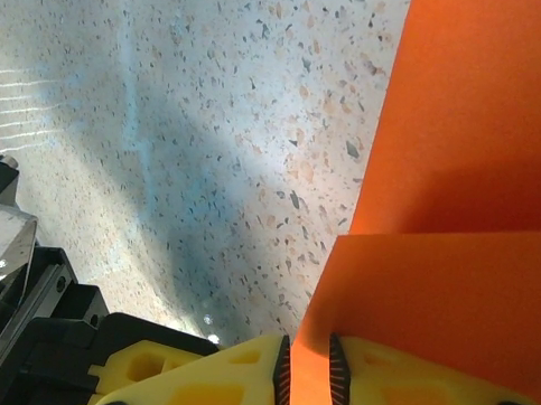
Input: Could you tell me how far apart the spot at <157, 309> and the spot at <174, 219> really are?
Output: Just about 0.070 m.
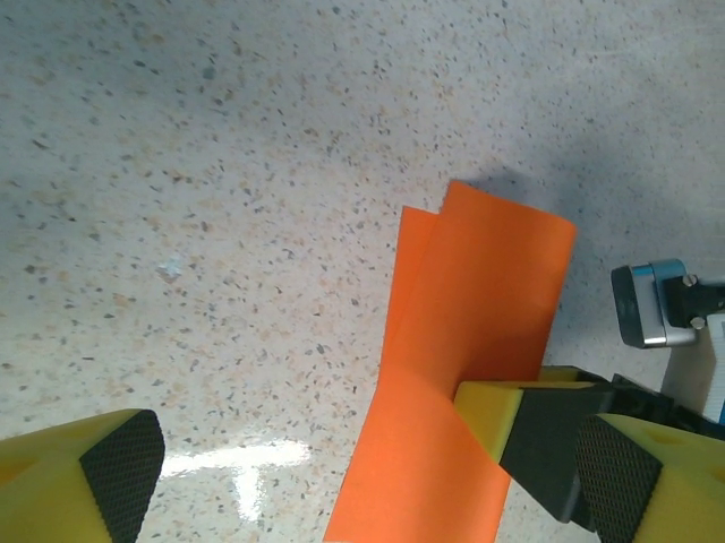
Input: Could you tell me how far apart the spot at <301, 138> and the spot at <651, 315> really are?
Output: Just about 0.178 m.
